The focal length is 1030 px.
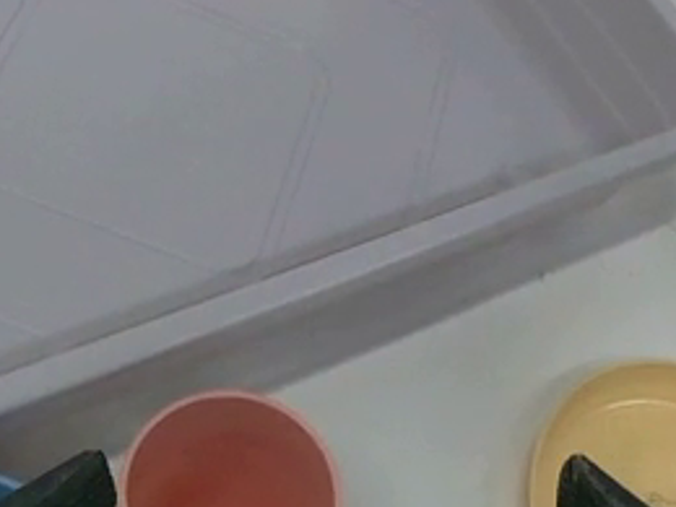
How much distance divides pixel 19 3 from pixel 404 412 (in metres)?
0.345

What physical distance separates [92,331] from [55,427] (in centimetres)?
6.1

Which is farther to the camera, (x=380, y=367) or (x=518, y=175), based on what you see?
(x=518, y=175)

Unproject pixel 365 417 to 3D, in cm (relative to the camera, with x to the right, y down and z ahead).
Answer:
(1.5, 9.1, 56.2)

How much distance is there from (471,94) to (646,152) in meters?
0.169

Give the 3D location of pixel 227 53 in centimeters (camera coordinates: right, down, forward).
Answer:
(-7.0, -12.6, 66.9)

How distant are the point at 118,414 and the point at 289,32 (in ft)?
0.968

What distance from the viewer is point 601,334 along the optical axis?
0.634m

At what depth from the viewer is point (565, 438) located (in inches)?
22.88

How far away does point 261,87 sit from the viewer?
2.175ft

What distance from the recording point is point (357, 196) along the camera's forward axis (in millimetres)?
638

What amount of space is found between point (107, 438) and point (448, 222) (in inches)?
8.00

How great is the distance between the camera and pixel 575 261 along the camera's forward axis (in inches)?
25.96

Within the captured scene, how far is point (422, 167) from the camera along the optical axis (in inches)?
26.13

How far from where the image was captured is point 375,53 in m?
0.701

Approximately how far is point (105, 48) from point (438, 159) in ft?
0.719

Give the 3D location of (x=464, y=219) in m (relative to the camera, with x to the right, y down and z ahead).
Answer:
(0.063, -0.016, 0.512)

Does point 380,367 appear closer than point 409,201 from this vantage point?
Yes

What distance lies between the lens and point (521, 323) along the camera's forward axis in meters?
0.622

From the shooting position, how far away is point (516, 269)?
2.102 feet
